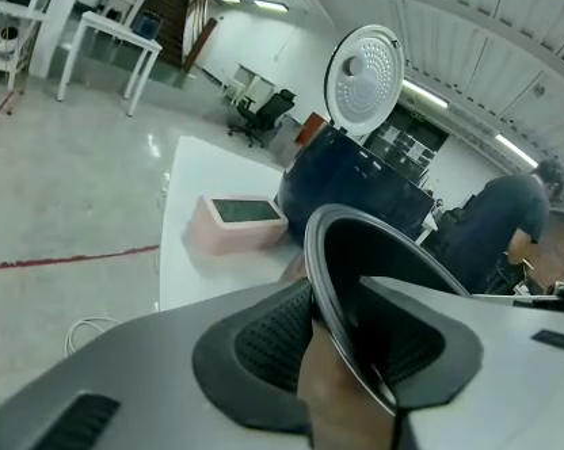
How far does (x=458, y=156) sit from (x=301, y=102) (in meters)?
3.74

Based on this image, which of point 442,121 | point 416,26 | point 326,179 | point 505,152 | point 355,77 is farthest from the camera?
point 442,121

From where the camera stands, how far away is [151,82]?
209.1 centimetres

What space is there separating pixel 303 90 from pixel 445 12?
2601mm

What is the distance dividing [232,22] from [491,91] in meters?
5.95

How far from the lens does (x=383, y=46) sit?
0.31m

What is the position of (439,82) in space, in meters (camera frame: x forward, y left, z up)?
(2.320, -2.724, 2.473)

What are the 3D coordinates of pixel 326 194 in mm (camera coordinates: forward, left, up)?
(291, -63, 44)

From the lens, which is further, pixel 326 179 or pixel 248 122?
pixel 248 122

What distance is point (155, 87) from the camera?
2.18 m

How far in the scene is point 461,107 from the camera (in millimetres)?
2253

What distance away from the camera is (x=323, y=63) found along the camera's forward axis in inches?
112.36

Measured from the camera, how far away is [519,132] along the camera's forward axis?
5.533ft

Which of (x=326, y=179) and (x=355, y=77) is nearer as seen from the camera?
(x=326, y=179)

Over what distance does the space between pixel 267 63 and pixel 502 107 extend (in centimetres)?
445.0

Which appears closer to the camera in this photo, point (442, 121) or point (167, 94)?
point (167, 94)

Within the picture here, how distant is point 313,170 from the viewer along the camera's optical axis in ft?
0.99

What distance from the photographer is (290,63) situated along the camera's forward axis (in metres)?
3.19

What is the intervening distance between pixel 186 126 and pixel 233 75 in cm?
234.7

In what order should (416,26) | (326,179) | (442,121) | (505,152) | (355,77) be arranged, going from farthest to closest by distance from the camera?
(442,121)
(505,152)
(416,26)
(355,77)
(326,179)

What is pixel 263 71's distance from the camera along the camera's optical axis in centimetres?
348.8

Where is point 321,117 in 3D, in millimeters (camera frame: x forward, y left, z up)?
(3047, -614, 1788)

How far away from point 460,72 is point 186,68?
5.08 meters
